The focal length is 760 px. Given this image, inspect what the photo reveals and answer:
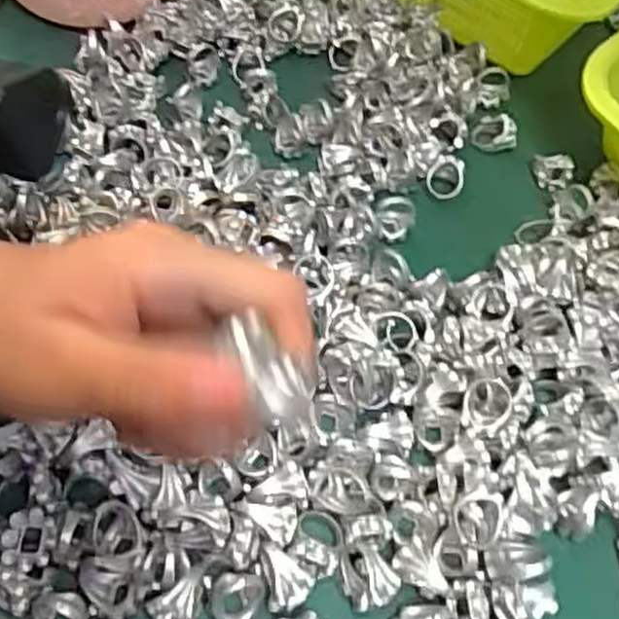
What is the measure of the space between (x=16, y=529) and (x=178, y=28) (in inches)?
12.75

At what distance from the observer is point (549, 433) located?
349mm

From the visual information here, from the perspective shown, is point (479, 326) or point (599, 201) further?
point (599, 201)

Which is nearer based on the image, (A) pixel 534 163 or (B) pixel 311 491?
(B) pixel 311 491

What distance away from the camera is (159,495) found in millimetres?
296

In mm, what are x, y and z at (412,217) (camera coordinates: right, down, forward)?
(56, -51, 419)

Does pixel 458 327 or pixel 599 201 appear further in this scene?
pixel 599 201

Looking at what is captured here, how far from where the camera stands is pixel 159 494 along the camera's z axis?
0.30m

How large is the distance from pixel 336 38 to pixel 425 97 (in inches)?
2.91

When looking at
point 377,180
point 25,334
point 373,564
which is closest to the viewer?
point 25,334

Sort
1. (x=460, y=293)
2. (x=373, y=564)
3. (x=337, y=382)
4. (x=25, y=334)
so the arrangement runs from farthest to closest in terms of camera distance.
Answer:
1. (x=460, y=293)
2. (x=337, y=382)
3. (x=373, y=564)
4. (x=25, y=334)

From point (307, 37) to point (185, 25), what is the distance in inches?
3.15

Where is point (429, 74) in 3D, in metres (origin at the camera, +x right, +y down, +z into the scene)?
(0.075, -0.148, 0.479)

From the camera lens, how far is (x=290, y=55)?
500 mm

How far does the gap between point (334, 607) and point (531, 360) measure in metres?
0.15

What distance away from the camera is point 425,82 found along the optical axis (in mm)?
475

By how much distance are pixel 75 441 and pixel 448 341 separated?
0.18 meters

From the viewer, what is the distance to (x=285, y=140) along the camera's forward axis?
44.5 cm

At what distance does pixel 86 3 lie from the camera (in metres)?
0.49

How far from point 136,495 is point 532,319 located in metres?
0.21

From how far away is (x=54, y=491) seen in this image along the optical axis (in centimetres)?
29.4

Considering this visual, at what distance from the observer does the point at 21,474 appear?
296mm

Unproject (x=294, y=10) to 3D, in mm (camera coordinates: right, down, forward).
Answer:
(-10, -190, 477)
